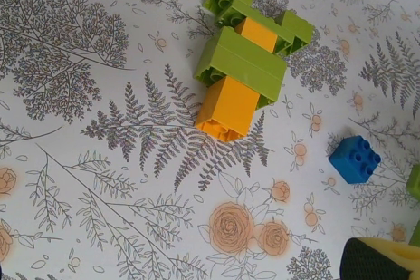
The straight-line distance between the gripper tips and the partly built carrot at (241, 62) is 21.0 cm.
